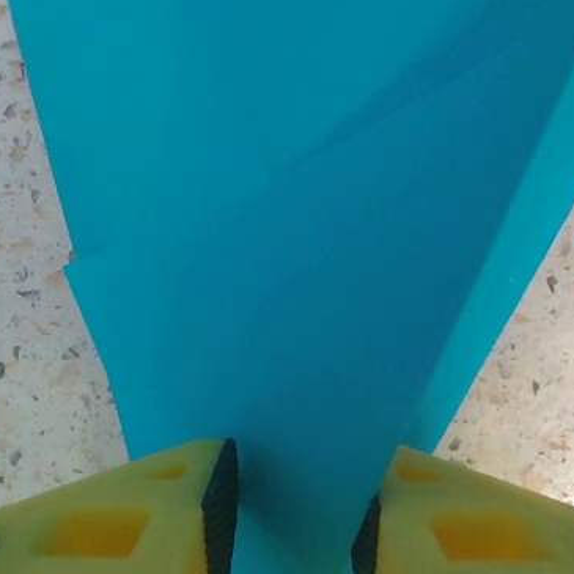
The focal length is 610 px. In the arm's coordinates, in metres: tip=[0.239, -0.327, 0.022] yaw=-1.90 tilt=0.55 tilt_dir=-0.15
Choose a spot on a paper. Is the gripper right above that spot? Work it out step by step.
Paper: pixel (299, 153)
Spot straight below the gripper: (297, 454)
Offset right in the image ≈ 0.001 m
Offset up in the image ≈ 0.050 m
Image right, in the arm's axes = (cos(yaw), sin(yaw)) = (cos(-1.90), sin(-1.90)) = (-0.323, -0.946)
Image up, in the arm's axes = (-sin(yaw), cos(yaw)) = (0.946, -0.323)
Move = offset right × image right + offset up × image up = 0.001 × (-0.323, -0.946) + 0.050 × (0.946, -0.323) = (0.047, -0.017) m
New position = tip + move = (0.239, -0.327) + (0.047, -0.017) = (0.286, -0.344) m
Distance to move = √(0.047² + (-0.017)²) = 0.050 m
Lined up (within 0.02 m)? 0.050 ≥ 0.02, so no
